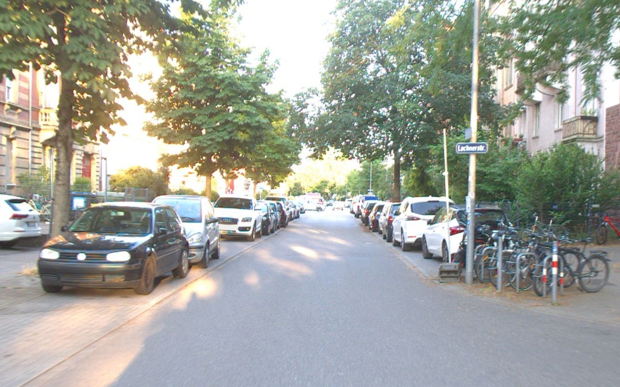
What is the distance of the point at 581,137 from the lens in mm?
32755

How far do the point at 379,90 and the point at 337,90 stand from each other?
458cm

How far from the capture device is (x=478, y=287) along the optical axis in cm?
1373

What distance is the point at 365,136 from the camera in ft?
133

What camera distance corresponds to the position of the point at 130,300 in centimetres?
1176

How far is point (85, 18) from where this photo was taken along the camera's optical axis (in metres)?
13.6

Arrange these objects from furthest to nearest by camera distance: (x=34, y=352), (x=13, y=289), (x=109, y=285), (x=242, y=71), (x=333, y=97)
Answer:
(x=333, y=97), (x=242, y=71), (x=13, y=289), (x=109, y=285), (x=34, y=352)

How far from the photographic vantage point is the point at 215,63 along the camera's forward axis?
3177cm

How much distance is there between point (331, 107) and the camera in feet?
138

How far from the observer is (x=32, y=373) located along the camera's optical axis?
708cm

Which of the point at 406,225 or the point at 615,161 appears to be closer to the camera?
the point at 406,225

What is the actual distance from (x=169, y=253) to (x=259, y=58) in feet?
64.9

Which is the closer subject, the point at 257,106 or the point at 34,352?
the point at 34,352

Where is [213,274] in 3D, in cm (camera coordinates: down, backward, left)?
(165, -1597, 205)

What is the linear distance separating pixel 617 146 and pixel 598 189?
4273mm

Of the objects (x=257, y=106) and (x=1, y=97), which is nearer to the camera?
(x=257, y=106)

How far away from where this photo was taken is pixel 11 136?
35.7m

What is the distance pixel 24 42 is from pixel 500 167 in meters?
22.9

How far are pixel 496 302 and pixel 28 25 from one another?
8.94m

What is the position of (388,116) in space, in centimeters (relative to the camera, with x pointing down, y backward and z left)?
(-380, -3827, -411)

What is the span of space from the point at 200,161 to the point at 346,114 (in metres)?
12.3

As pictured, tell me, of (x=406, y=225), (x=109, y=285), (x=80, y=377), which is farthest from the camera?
(x=406, y=225)

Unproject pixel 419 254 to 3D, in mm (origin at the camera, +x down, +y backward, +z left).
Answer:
(1707, -21441, -3195)
